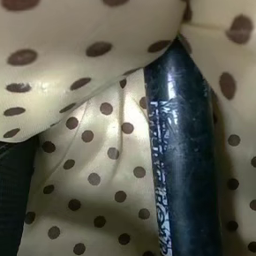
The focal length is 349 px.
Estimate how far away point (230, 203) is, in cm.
9.9
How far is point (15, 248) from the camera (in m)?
0.081
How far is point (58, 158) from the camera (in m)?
0.098
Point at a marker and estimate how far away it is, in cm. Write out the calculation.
Location: (185, 189)
Opposite edges: (153, 184), (218, 179)
Apparent size = sqrt((218 - 153)^2 + (184 - 179)^2) = 65 px
Real size ≈ 1.6 cm
Distance = focal length * real size / apparent size = 349 * 1.6 / 65 = 8.6 cm
